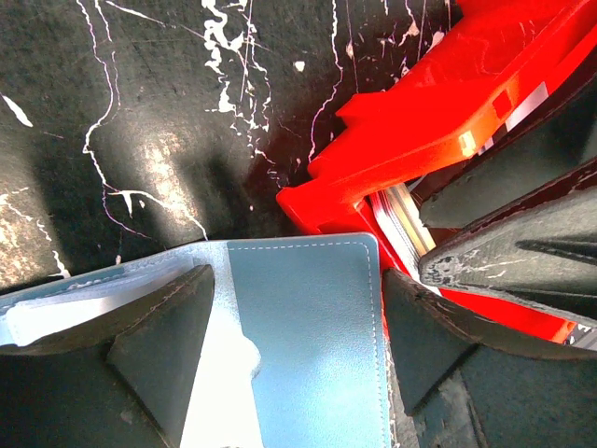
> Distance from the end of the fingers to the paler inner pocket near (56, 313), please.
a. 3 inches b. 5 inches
a.
